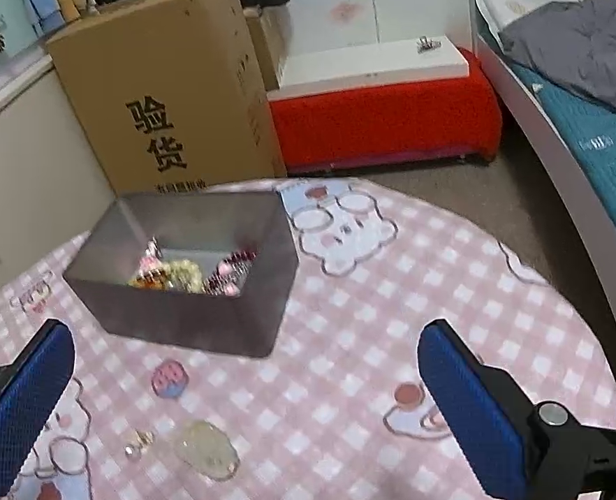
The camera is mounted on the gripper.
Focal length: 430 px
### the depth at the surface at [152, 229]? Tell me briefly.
Depth: 13.6 inches.

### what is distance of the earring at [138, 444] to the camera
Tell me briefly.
Its depth is about 9.5 inches.

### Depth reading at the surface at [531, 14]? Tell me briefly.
43.0 inches or so.

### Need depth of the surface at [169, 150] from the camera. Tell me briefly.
Estimated at 41.4 inches.

